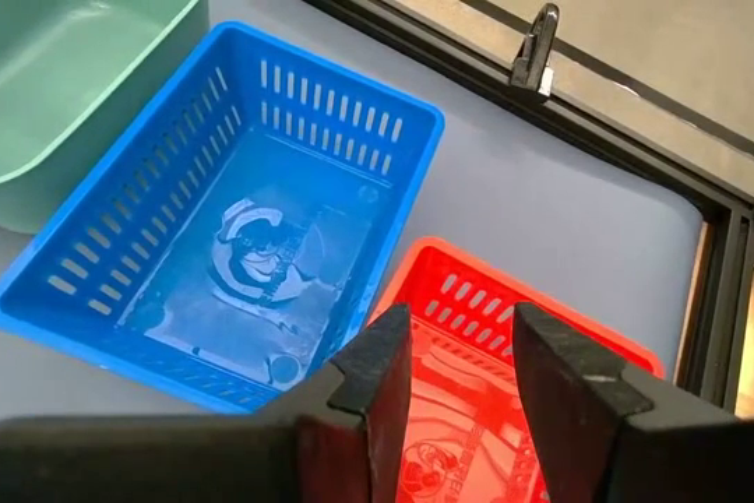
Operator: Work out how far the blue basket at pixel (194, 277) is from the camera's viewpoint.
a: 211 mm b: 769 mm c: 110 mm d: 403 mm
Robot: a
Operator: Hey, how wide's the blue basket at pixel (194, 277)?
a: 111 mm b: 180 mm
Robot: a
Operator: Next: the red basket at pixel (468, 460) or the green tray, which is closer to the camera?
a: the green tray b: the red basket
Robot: b
